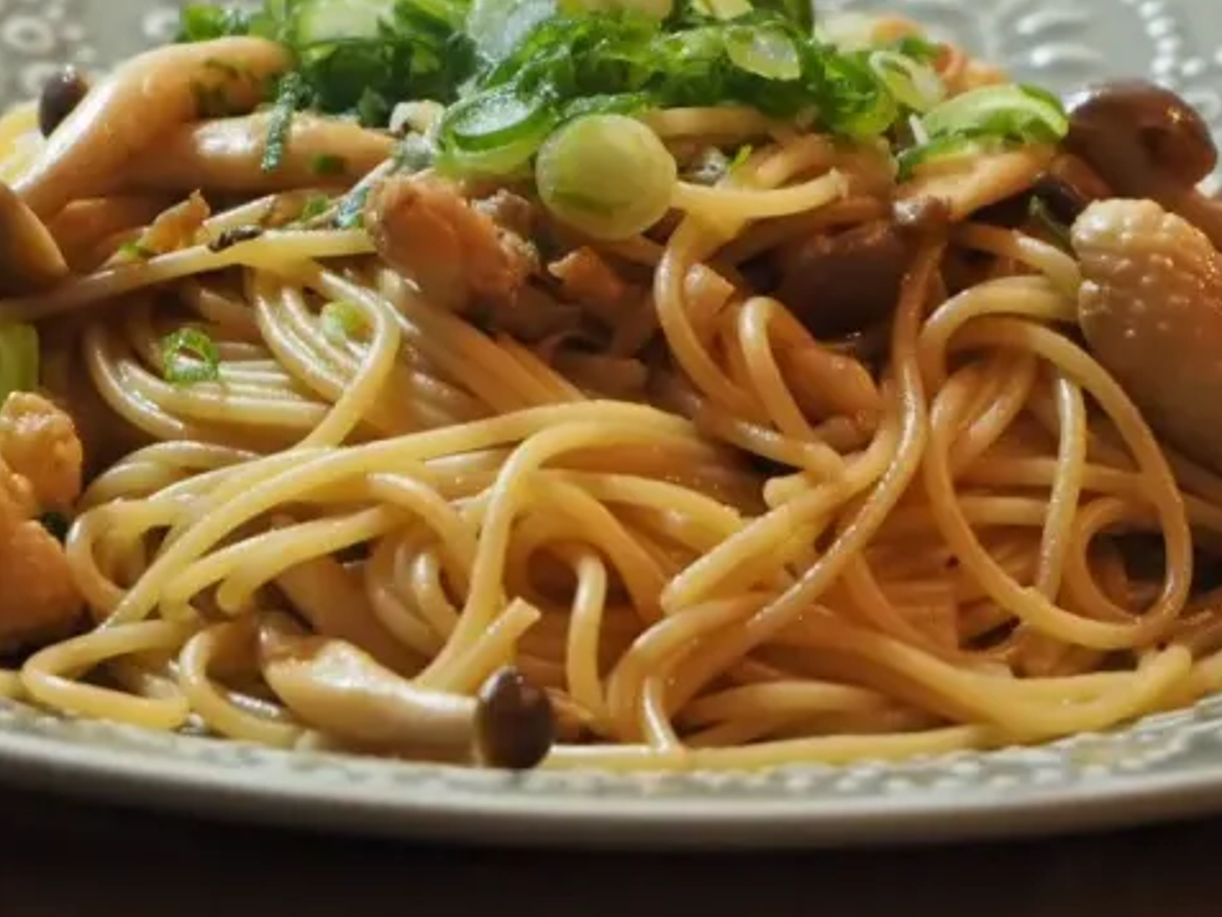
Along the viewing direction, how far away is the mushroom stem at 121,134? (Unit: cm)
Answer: 44.9cm.
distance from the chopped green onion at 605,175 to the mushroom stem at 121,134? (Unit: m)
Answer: 0.058m.
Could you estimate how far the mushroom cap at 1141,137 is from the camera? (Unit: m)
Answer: 0.437m.
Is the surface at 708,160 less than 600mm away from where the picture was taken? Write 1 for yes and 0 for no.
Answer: 1
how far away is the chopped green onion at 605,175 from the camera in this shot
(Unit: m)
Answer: 0.419m.
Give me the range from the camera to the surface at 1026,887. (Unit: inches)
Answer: 14.4in.
